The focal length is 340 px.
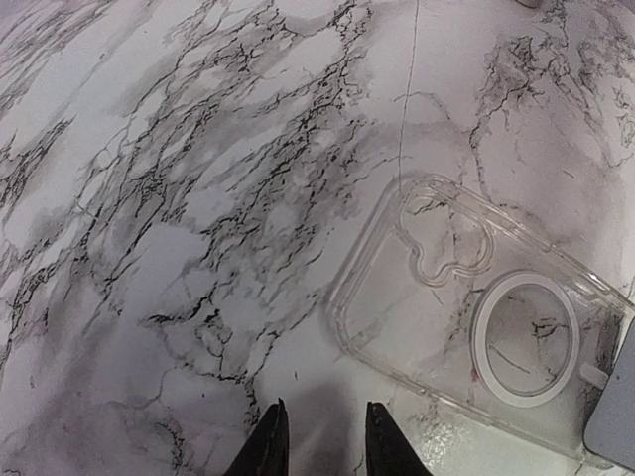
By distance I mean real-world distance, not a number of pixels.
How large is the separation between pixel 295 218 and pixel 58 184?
129 mm

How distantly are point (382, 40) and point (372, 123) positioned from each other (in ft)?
0.219

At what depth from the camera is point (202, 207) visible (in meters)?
0.131

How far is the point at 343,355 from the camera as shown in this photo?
0.372 feet

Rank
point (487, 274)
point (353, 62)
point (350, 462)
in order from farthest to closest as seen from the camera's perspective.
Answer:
point (353, 62)
point (487, 274)
point (350, 462)

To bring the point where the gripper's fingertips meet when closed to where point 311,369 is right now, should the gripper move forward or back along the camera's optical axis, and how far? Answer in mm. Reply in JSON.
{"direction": "forward", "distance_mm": 19}

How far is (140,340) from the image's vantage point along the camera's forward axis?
0.113 meters

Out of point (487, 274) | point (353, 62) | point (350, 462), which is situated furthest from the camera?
point (353, 62)

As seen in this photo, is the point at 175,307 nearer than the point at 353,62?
Yes

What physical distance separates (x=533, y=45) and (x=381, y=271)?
0.666 feet

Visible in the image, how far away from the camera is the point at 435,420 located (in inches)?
4.15

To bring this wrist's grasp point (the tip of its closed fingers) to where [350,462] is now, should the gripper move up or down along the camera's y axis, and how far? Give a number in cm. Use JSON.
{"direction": "down", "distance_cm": 2.3}

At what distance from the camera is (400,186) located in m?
0.135

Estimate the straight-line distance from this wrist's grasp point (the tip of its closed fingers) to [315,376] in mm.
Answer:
20

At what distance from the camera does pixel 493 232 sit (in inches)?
5.07

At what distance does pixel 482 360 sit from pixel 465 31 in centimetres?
19.5

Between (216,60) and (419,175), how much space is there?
125 mm

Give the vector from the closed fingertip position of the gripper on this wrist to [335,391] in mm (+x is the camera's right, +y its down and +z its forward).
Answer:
(3, -2, 16)

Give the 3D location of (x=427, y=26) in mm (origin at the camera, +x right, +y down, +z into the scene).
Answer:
(65, -137, 173)

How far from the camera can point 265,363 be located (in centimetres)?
11.2

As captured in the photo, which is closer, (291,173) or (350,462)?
(350,462)

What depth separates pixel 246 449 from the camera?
0.067 m

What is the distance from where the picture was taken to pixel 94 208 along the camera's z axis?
0.428ft

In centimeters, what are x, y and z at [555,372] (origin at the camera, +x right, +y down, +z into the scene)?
(9.6, 5.3, 11.0)

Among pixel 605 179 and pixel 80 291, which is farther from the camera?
pixel 605 179

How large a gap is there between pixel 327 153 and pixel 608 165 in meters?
0.166

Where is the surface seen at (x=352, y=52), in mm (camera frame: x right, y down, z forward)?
(16, -105, 162)
